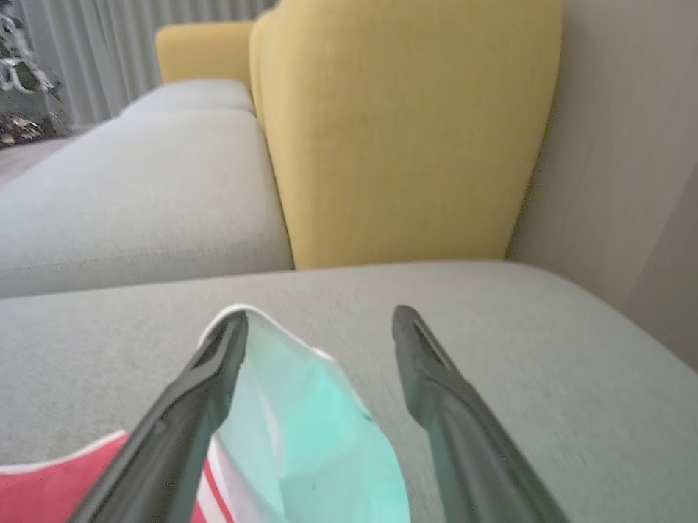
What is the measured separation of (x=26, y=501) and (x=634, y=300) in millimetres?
525

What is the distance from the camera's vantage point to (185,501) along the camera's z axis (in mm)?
60

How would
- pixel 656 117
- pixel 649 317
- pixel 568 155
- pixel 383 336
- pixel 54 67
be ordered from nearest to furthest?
pixel 383 336 → pixel 656 117 → pixel 649 317 → pixel 568 155 → pixel 54 67

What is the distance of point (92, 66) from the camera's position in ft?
9.477

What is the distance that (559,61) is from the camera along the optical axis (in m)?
0.426

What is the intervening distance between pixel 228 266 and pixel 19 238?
29.1 cm

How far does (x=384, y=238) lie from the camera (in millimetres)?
471

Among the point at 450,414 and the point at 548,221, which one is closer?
the point at 450,414

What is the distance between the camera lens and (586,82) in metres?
0.416

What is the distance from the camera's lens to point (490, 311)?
0.322 m

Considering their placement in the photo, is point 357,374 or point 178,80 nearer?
point 357,374

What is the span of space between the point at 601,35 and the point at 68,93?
3830mm

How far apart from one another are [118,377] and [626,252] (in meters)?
0.486

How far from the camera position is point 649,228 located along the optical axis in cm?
38.0

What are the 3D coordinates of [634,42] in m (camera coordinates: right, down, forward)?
(0.267, -0.205, 0.366)

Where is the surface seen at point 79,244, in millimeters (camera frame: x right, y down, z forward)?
(-366, -25, 458)

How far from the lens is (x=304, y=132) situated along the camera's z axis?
42.1 cm

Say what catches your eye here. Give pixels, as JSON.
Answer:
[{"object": "white sleeve", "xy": [298, 430]}]
